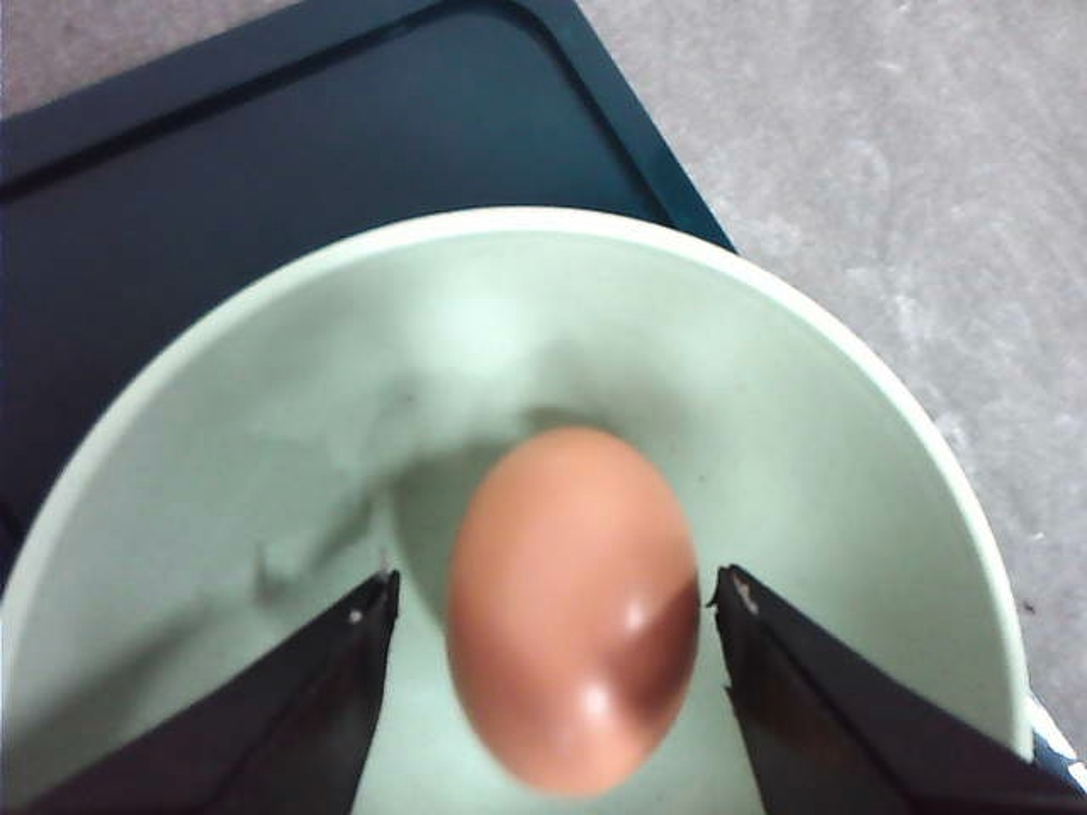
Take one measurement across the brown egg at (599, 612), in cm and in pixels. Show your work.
Physical span ≈ 3.9 cm
Opposite edges: (445, 612), (700, 612)
Apparent span = 700 - 445 = 255 px
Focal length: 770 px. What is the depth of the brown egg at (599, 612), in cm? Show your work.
Distance = focal length × physical span / apparent span = 770 × 3.9 / 255 = 11.8 cm
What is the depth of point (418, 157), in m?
0.172
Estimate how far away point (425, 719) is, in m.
0.148
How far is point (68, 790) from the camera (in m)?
0.071
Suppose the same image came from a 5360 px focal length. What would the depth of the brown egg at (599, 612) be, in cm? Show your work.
Distance = focal length × physical span / apparent span = 5360 × 3.9 / 255 = 82.0 cm
